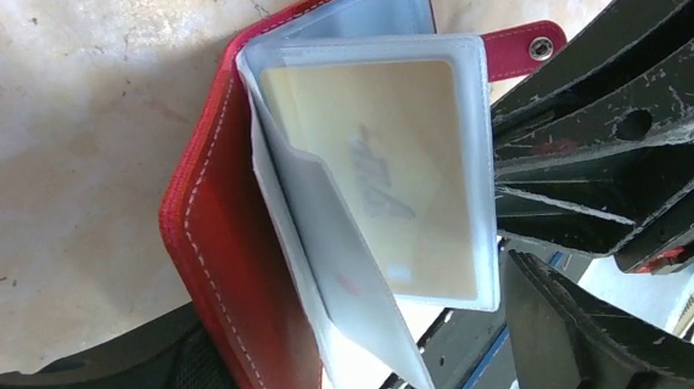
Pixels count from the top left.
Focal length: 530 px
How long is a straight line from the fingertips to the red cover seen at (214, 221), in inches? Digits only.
2.4
